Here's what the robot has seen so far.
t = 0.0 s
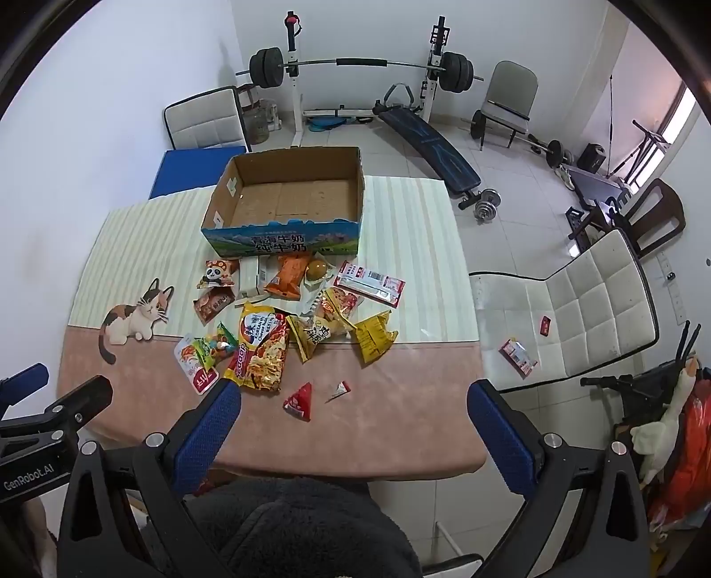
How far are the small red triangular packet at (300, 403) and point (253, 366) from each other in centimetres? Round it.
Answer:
11 cm.
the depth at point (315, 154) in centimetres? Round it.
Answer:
60 cm.
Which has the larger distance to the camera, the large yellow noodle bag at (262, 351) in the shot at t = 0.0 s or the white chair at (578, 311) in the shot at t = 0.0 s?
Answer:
The white chair.
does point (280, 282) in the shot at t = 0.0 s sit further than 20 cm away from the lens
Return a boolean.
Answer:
True
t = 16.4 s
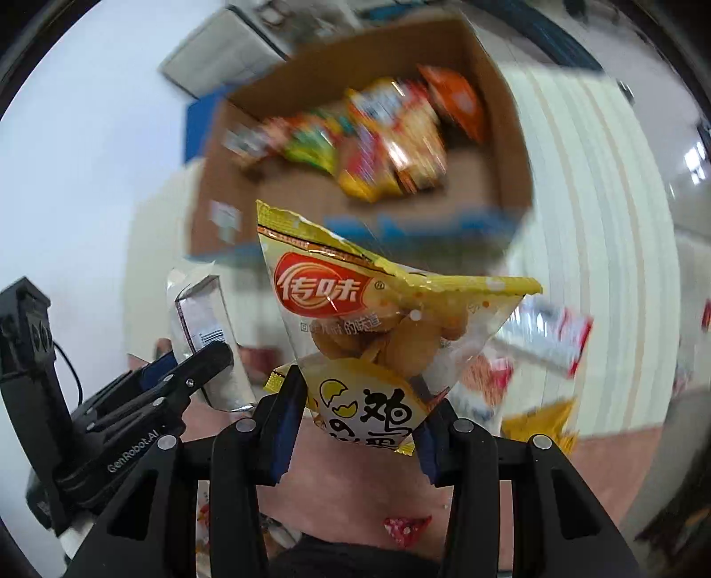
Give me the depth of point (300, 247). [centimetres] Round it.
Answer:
7 cm.
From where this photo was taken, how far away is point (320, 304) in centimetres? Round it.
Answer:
7 cm.
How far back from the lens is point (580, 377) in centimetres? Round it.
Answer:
23 cm.
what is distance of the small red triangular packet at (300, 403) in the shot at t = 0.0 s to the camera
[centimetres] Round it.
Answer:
46 cm.
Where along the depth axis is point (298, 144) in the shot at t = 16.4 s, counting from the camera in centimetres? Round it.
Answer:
32 cm.
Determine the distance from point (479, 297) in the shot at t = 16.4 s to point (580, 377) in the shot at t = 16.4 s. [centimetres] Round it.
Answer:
29 cm.
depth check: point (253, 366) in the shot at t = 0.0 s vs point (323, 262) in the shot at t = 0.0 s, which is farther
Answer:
Point (323, 262) in the shot at t = 0.0 s.
